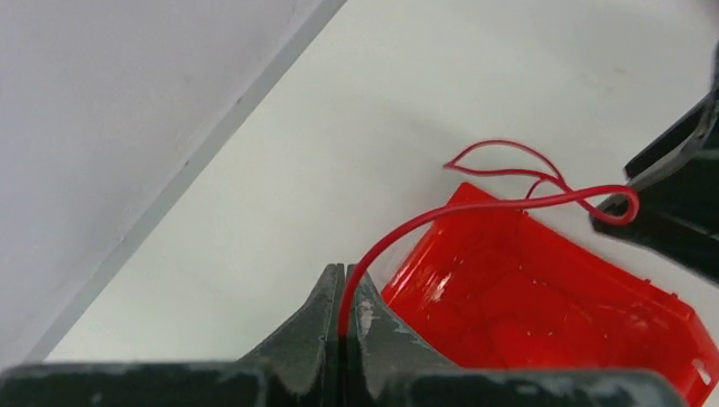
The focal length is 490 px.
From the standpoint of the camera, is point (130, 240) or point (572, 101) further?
point (130, 240)

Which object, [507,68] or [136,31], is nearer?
[136,31]

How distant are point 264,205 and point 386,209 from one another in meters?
0.106

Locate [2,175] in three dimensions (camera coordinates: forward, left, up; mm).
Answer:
(326, 245, 19)

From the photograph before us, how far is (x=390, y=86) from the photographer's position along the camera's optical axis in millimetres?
430

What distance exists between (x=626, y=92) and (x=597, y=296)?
0.184 m

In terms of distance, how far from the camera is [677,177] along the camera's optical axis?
171 millimetres

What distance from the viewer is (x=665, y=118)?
1.208ft

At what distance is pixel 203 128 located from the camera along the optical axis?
0.454 metres

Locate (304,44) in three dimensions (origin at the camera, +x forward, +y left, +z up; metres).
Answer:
(0.477, 0.055, 0.156)

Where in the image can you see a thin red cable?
(453, 207)

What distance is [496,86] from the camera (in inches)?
16.05

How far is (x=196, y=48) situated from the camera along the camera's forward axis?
1.323 feet

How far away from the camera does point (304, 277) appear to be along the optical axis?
38.2 cm

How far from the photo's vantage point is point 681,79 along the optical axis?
37.7 centimetres

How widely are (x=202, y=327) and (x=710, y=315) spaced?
0.363m

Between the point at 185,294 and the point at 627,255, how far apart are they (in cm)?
34.1

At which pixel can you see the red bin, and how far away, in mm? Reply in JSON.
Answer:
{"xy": [553, 299], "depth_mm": 330}

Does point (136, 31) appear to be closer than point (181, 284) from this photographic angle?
Yes
